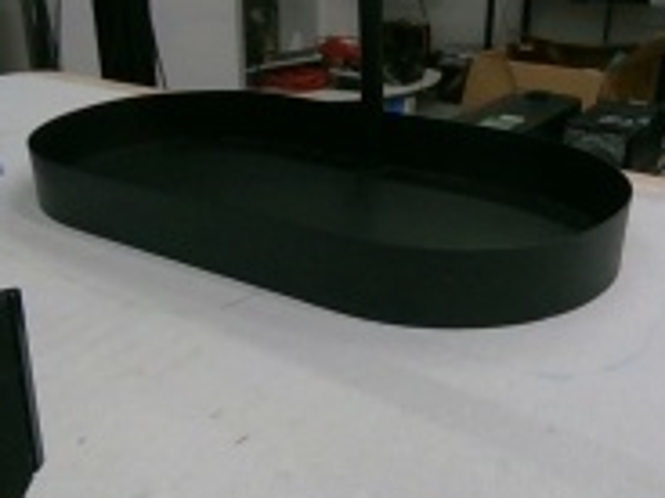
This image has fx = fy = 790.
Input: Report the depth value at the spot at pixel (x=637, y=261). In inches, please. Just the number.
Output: 12.5
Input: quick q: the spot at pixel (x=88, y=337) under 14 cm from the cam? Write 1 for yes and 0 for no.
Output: 0
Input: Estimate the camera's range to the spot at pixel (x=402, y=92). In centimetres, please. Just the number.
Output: 309.7
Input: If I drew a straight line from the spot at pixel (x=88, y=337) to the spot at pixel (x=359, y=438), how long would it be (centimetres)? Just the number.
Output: 10.7
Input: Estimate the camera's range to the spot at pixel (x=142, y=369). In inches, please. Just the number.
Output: 9.7
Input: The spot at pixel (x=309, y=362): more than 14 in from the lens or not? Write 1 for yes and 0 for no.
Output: 0
